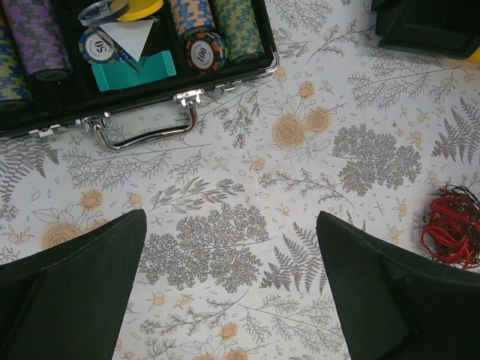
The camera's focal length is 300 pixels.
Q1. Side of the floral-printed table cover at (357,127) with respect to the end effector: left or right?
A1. right

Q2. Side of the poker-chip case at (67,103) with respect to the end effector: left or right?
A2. left

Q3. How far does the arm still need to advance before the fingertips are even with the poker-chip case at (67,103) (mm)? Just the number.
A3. 158

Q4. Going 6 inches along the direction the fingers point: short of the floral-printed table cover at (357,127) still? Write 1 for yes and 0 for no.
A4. 1

